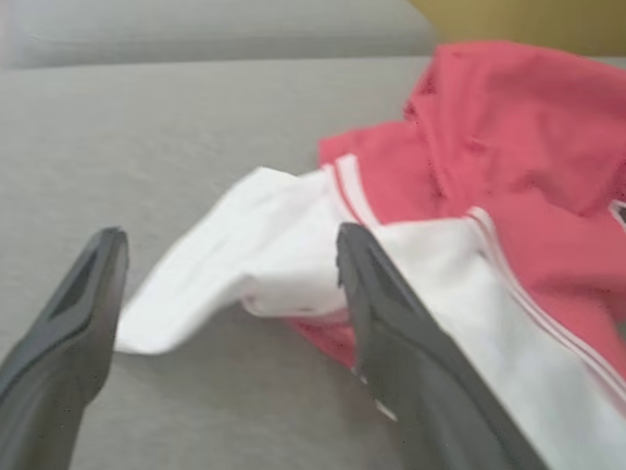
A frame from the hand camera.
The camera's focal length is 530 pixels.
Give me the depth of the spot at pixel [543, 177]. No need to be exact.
264 mm
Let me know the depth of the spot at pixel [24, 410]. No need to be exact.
66 mm
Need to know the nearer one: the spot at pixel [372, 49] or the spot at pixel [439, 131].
The spot at pixel [439, 131]
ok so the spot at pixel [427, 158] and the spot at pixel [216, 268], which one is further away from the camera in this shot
The spot at pixel [427, 158]
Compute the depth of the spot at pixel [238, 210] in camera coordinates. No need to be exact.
261 mm
